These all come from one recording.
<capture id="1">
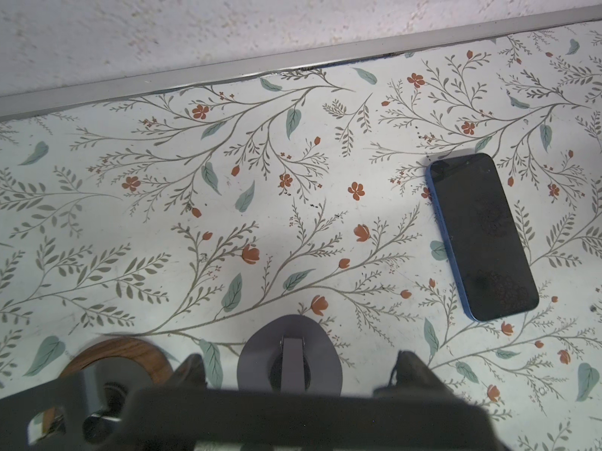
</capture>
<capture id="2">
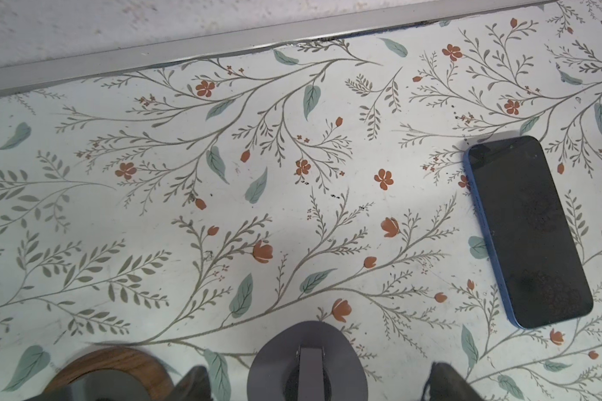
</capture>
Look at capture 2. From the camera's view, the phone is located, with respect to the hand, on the right.
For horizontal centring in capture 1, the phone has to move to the left.
